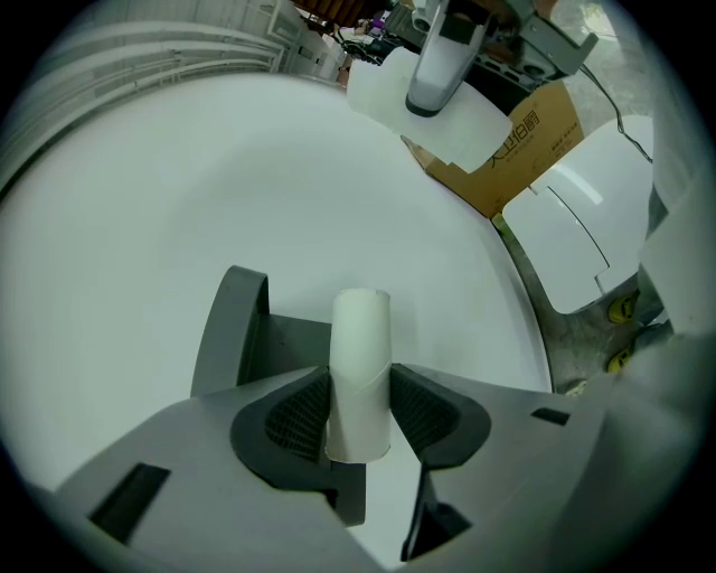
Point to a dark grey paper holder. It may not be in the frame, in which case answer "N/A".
(x=237, y=323)

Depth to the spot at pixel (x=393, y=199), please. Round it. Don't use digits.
Fifteen inches.

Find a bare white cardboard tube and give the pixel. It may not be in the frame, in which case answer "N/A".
(x=360, y=365)

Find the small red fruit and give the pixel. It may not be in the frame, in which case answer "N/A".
N/A

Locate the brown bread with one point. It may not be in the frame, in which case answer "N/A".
N/A

